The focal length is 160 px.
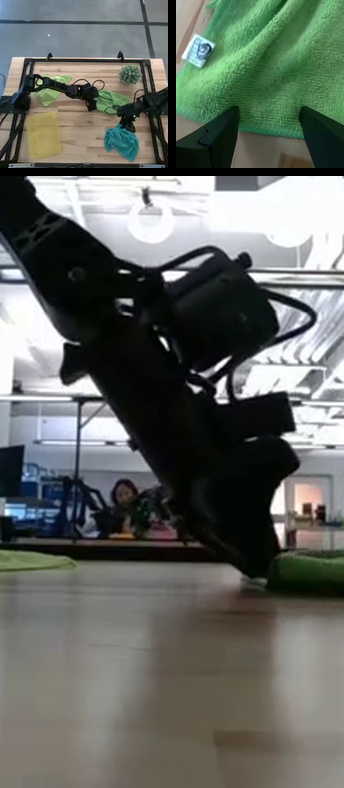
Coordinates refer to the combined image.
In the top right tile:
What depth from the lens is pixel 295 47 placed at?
12.3cm

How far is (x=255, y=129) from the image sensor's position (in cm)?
11.8

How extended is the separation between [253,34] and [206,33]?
0.036 metres

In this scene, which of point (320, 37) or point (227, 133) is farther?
point (320, 37)

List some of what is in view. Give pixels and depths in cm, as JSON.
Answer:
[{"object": "green towel", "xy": [306, 61], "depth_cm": 12.3}]

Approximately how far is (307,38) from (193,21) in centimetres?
9.0

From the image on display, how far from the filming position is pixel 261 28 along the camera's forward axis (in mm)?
126

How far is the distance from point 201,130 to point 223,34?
0.082 meters

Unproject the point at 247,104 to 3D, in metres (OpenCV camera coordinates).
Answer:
(-0.009, 0.015, 0.120)

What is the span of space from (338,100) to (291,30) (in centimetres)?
6.4

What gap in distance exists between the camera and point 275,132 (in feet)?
0.385

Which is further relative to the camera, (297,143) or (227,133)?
(297,143)

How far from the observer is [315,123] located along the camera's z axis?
8.4cm

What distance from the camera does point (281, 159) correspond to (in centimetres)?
11.3

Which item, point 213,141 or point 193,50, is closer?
point 213,141

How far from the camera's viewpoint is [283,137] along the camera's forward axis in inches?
4.66

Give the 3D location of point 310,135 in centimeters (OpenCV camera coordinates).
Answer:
(2.8, 2.9, 9.0)

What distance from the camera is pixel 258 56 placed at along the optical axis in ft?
0.384
